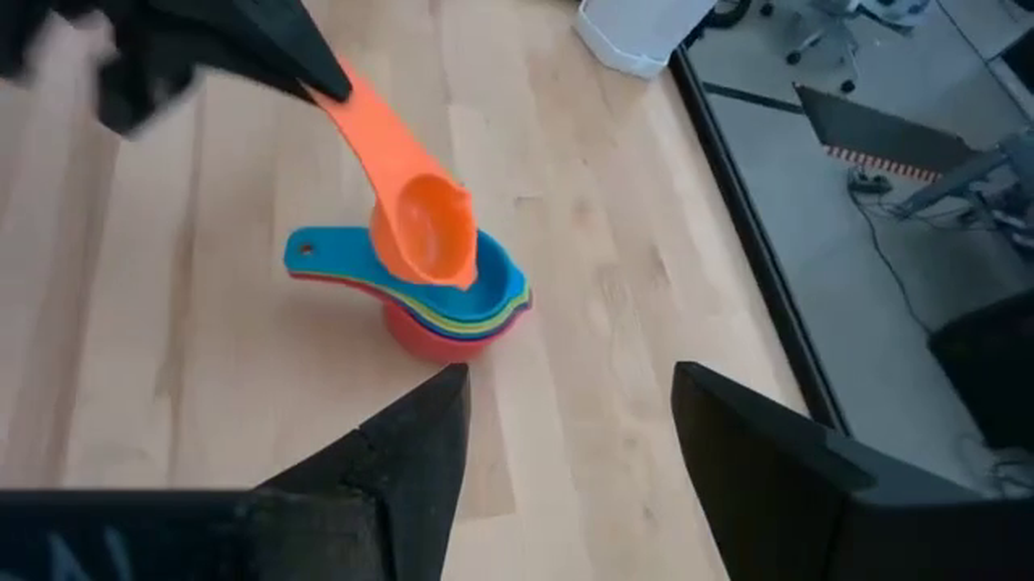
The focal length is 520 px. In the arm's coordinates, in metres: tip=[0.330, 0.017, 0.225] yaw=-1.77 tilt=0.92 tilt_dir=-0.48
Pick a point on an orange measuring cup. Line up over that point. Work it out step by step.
Orange measuring cup: pixel (422, 220)
Going straight down, the gripper lands at: (400, 511)
Error right in the image ≈ -0.018 m (as if seen from straight overhead; perspective puts the point's pixel right of the landing spot)
Error up in the image ≈ 0.132 m
Image right, in the arm's axes = (cos(yaw), sin(yaw)) = (cos(-1.77), sin(-1.77)) = (-0.198, -0.980)
Image up, in the arm's axes = (-sin(yaw), cos(yaw)) = (0.980, -0.198)
Move = error right × image right + error up × image up = -0.018 × (-0.198, -0.980) + 0.132 × (0.980, -0.198) = (0.133, -0.008) m
Goal = tip + move = (0.330, 0.017) + (0.133, -0.008) = (0.463, 0.009) m
Distance to move = √(0.133² + (-0.008)²) = 0.133 m
Lined up before moving (within 0.02 m)? 0.133 ≥ 0.02, so no
